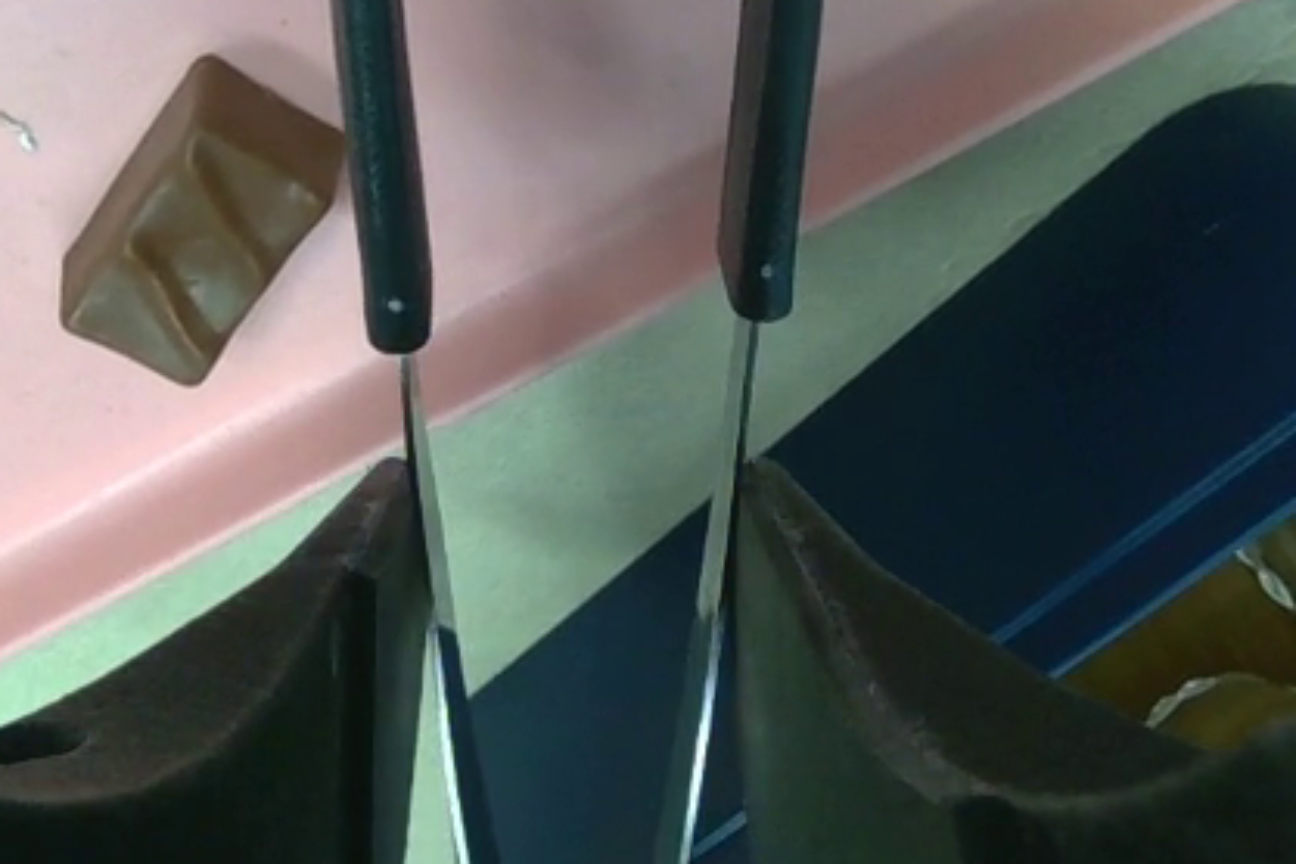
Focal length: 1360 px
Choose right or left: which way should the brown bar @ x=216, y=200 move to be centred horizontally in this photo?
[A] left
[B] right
B
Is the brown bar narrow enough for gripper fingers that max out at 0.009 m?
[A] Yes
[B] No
B
